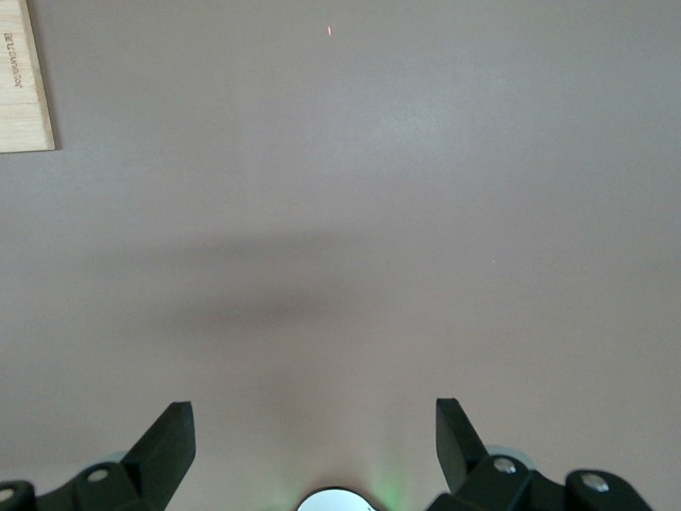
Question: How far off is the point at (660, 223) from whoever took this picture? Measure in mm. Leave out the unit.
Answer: 616

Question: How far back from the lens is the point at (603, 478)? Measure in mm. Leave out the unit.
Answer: 95

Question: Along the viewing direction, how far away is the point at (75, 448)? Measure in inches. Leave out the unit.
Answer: 27.8

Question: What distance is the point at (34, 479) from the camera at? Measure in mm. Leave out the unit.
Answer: 719

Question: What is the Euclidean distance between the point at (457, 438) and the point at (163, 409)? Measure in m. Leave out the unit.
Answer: 0.690

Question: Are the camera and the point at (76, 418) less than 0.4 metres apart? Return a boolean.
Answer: False

